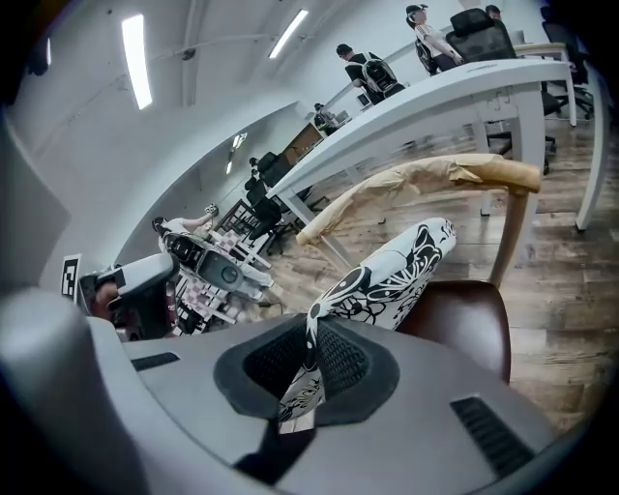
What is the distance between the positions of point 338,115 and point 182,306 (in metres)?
6.019

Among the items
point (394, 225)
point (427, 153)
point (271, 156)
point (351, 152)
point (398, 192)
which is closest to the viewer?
point (398, 192)

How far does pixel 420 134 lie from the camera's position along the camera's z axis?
0.189 m

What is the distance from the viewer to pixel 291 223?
2517 mm

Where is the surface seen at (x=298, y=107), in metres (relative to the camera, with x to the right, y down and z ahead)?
(-0.374, -4.330, 3.682)

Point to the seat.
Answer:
[467, 320]

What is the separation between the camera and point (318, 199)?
96.21 inches

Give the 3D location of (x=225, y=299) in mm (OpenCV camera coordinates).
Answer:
(-1668, 1111, 2567)

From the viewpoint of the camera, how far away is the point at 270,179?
2054mm

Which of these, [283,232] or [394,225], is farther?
[283,232]

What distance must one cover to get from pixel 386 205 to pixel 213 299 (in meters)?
3.158

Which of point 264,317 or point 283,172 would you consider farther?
point 283,172

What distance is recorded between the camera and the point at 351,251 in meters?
1.169

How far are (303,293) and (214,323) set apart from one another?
2.118m

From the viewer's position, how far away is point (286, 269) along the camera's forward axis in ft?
5.672

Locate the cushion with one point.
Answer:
(393, 281)

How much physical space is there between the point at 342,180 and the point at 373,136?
2379 millimetres

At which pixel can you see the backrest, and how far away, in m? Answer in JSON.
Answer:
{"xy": [426, 178], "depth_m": 0.162}

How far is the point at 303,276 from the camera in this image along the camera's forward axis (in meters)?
1.418

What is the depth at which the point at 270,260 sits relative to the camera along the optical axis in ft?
7.428
